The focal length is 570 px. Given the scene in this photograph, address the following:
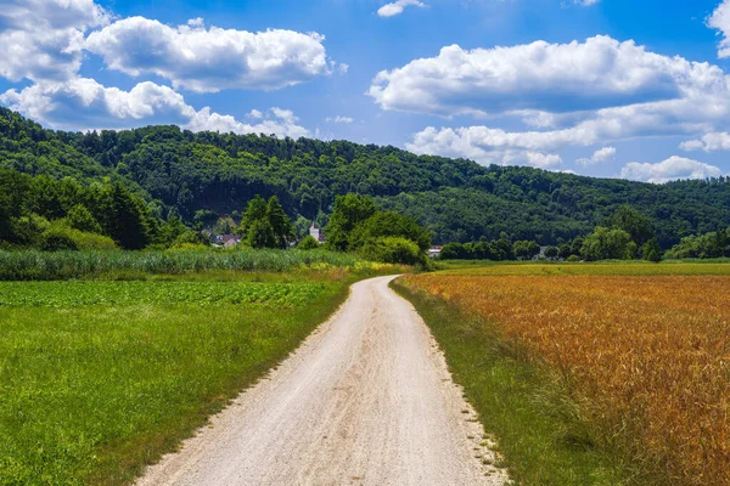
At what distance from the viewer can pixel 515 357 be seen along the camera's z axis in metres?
15.2

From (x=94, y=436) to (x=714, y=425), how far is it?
9172mm

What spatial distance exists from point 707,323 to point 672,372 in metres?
10.5

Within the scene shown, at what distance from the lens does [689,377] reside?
1007 centimetres

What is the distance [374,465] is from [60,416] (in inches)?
228

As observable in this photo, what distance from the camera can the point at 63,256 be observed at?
2174 inches

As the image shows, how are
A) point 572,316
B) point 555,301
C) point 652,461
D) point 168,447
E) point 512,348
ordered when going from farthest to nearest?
point 555,301, point 572,316, point 512,348, point 168,447, point 652,461

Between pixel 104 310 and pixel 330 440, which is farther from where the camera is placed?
pixel 104 310

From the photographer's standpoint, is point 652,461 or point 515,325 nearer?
point 652,461

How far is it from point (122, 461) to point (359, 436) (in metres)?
3.75

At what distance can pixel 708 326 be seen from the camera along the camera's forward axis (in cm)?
1802

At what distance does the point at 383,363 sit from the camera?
647 inches

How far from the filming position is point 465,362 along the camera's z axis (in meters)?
16.2

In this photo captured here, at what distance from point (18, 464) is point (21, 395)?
156 inches

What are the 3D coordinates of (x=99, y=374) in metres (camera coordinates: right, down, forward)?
(-6.17, 3.07, 13.27)

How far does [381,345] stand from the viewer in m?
19.5

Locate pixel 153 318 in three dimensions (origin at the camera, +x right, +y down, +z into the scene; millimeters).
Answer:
(-8793, 3168, 23797)

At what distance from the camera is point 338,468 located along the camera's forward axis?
8281mm

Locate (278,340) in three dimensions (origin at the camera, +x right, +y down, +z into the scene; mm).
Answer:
(-2948, 3319, 19359)

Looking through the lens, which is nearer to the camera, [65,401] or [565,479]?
[565,479]

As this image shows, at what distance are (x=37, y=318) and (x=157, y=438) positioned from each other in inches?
683

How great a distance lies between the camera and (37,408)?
34.4 ft

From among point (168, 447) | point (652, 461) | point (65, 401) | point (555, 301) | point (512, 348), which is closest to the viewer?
point (652, 461)
